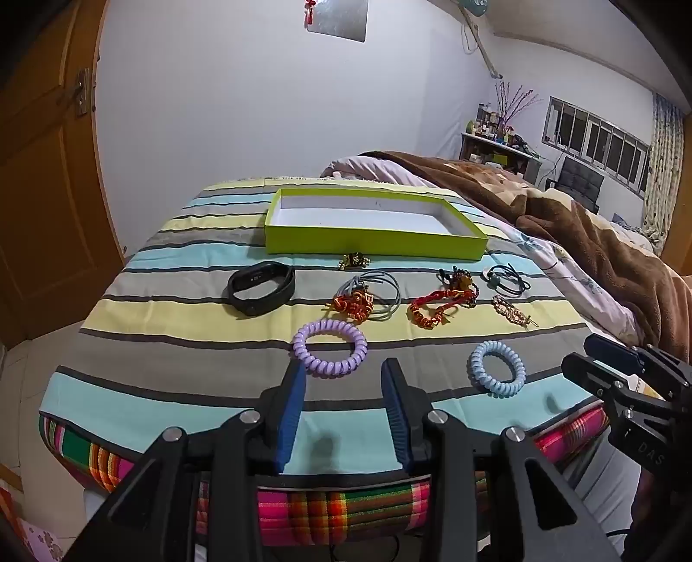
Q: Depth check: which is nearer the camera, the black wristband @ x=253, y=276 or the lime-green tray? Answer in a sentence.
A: Checking the black wristband @ x=253, y=276 against the lime-green tray, the one with less depth is the black wristband.
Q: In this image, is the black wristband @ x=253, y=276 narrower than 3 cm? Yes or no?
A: No
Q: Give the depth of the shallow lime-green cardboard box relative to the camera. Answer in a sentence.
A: From where the picture was taken, the shallow lime-green cardboard box is about 27.8 cm away.
